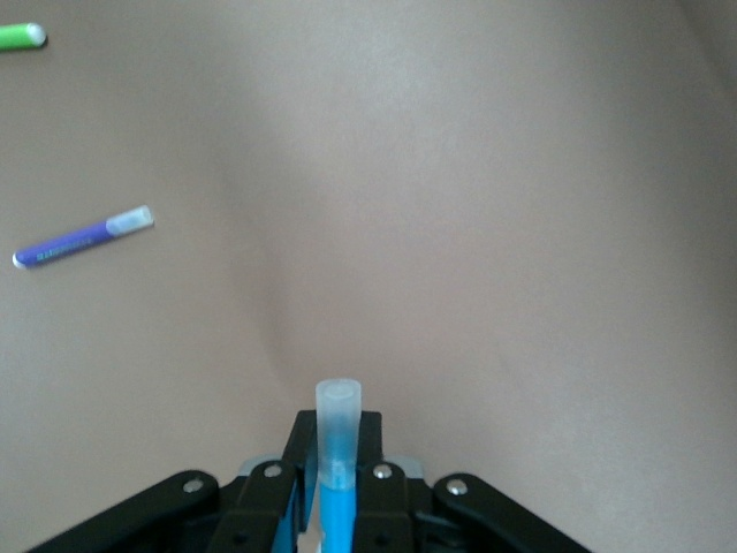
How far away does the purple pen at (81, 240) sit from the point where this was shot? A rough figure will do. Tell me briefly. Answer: Roughly 38 cm from the viewpoint.
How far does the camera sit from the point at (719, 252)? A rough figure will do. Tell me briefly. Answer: Close to 33 cm.
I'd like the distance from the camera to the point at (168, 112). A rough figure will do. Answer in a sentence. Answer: The camera is 38 cm from the point at (168, 112).
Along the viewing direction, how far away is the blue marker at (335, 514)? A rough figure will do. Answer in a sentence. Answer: Its depth is about 15 cm.
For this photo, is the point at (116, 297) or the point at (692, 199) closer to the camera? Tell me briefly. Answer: Should be the point at (692, 199).
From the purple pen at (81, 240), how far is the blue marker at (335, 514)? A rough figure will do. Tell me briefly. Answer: Approximately 35 cm.
